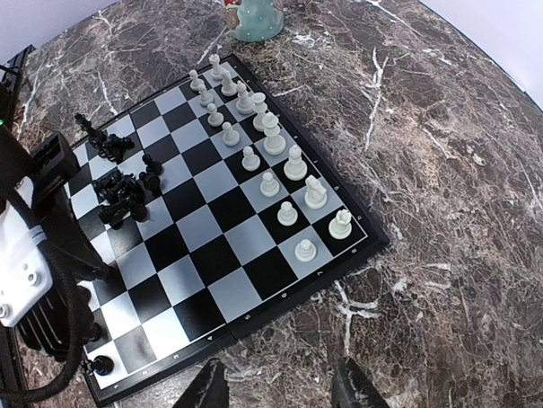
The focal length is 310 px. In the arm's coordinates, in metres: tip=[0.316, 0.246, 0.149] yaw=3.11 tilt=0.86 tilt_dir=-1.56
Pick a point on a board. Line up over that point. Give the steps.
Board: pixel (210, 269)
Where the gripper would land: (289, 356)
Error right in the picture: about -0.061 m
Error up in the picture: about 0.067 m
Picture right, in the arm's axes = (cos(yaw), sin(yaw)) = (cos(3.11), sin(3.11)) = (-1.000, 0.032)
Picture up, in the arm's axes = (-sin(yaw), cos(yaw)) = (-0.032, -1.000)
Move = error right * picture right + error up * picture up = -0.061 * (-1.000, 0.032) + 0.067 * (-0.032, -1.000) = (0.059, -0.069) m
Target = tip + move = (0.316, 0.246) + (0.059, -0.069) = (0.375, 0.177) m
Length of the move = sqrt(0.059^2 + (-0.069)^2) = 0.091 m
Lined up before moving (within 0.02 m)? 0.091 >= 0.02, so no
